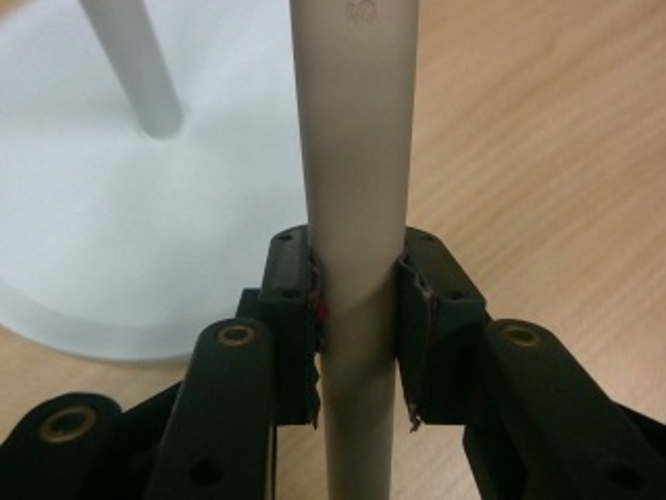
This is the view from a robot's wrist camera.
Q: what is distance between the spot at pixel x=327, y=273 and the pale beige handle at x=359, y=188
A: 0.019m.
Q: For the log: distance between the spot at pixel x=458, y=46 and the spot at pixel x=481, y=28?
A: 0.019m.
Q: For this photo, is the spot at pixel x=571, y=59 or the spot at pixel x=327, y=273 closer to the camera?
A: The spot at pixel x=327, y=273.
